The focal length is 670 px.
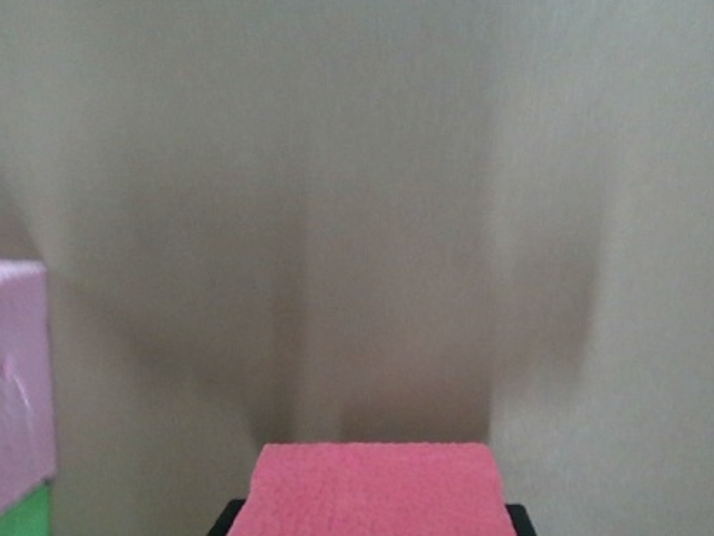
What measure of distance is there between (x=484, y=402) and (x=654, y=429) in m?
0.048

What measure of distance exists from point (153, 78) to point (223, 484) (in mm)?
115

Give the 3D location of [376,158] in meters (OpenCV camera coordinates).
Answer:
(0.005, -0.029, 0.180)

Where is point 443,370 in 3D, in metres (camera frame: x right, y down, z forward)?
(0.024, 0.029, 0.184)

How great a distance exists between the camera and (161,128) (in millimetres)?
187

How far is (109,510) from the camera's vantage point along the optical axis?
20.2cm

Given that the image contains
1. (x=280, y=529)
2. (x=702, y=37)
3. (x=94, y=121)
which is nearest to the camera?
(x=280, y=529)

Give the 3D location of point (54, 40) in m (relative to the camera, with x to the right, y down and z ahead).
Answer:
(-0.079, -0.060, 0.188)

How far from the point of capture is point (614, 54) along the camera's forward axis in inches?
6.67

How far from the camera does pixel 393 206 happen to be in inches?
7.13

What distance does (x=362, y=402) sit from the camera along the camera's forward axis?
188 mm

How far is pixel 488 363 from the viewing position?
0.182m

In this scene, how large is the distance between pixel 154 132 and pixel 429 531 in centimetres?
12.6

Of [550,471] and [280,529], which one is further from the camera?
[550,471]

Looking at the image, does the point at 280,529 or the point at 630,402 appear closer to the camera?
the point at 280,529

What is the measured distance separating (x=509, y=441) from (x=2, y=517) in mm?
138

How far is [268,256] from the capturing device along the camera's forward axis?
0.187 meters

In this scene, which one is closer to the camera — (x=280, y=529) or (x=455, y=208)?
(x=280, y=529)

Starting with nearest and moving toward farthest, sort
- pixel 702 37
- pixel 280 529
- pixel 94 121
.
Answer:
pixel 280 529, pixel 702 37, pixel 94 121

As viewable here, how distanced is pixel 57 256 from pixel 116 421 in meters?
0.049

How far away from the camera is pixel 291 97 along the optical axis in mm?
181

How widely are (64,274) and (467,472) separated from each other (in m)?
0.124

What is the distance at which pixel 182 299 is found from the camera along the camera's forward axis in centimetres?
19.2
